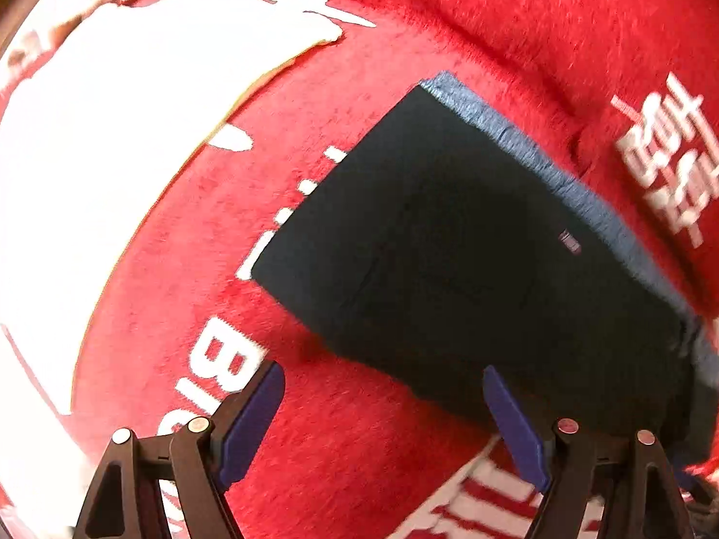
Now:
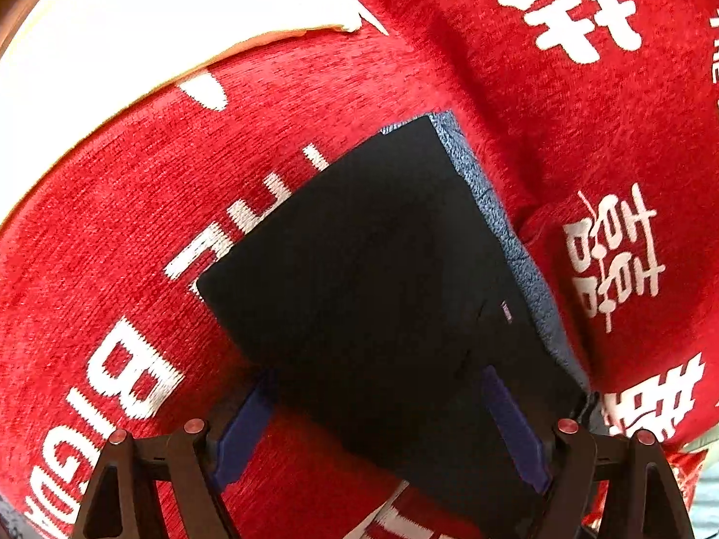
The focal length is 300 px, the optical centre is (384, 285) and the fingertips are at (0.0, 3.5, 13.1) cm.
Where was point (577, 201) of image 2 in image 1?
[617, 112]
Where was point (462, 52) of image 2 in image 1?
[445, 13]
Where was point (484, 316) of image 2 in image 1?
[544, 251]
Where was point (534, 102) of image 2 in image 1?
[528, 30]
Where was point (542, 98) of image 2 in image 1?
[533, 23]
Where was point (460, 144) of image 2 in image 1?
[463, 97]
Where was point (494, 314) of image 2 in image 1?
[555, 247]
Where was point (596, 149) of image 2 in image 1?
[607, 53]
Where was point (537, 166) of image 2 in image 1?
[562, 91]
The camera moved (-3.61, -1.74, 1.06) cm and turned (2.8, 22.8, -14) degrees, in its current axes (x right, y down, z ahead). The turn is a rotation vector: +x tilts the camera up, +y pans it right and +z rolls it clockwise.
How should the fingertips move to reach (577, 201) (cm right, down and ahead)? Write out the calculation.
In image 1: (617, 112)
Lens distortion: too large to triangulate
Estimated depth ≈ 25.4 cm
Right of the camera ≈ 20.0 cm
Down from the camera ≈ -8.7 cm
From the fingertips = (right, down, depth) − fingertips = (20.0, -8.7, 25.4) − (0.0, 3.5, 13.1) = (20.0, -12.2, 12.3) cm
If I closed now, would that point be between the fingertips? no
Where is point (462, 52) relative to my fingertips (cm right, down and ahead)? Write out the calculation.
In image 1: (445, 13)
Lens distortion: too large to triangulate
Estimated depth ≈ 20.5 cm
Right of the camera ≈ 7.1 cm
Down from the camera ≈ -21.2 cm
From the fingertips = (right, down, depth) − fingertips = (7.1, -21.2, 20.5) − (0.0, 3.5, 13.1) = (7.1, -24.7, 7.4) cm
If I closed now, would that point be between the fingertips? no
